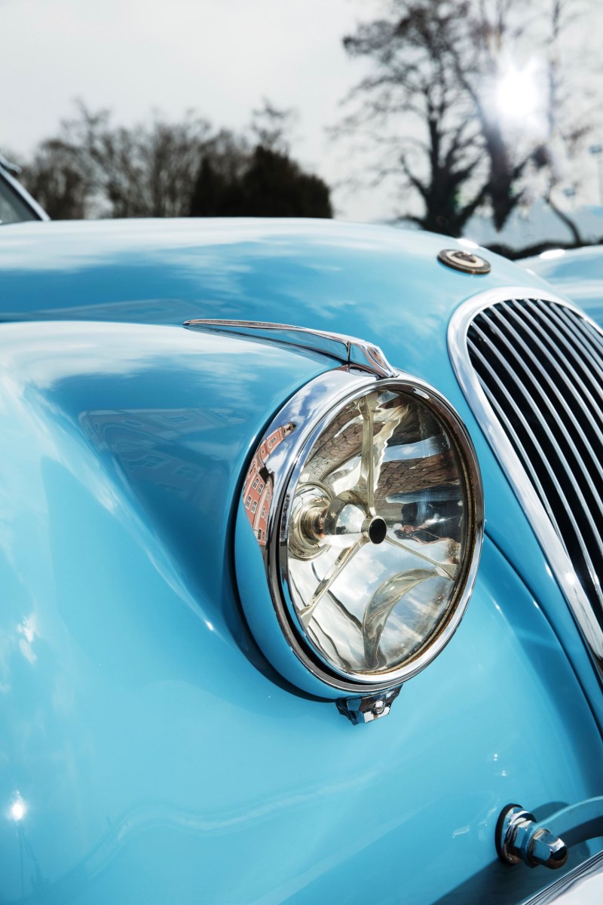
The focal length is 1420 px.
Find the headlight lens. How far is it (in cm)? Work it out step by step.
Position in the image: (373, 533)
Edges: (357, 685), (393, 381)
Apparent span = √((393 - 357)² + (685 - 381)²) = 306 px
True span ≈ 19.0 cm
Depth = focal length × true span / apparent span = 1420 × 19.0 / 306 = 88.2 cm
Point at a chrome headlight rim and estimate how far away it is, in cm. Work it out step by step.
Position in the image: (279, 528)
Edges: (330, 693), (368, 375)
Apparent span = √((368 - 330)² + (693 - 375)²) = 320 px
True span ≈ 19.3 cm
Depth = focal length × true span / apparent span = 1420 × 19.3 / 320 = 85.6 cm
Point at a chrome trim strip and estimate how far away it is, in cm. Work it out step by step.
Position in the image: (305, 341)
Edges: (185, 321), (396, 372)
Apparent span = √((396 - 185)² + (372 - 321)²) = 217 px
True span ≈ 14.4 cm
Depth = focal length × true span / apparent span = 1420 × 14.4 / 217 = 94.2 cm
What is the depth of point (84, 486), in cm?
86.4
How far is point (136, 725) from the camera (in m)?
0.799
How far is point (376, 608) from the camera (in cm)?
87.9
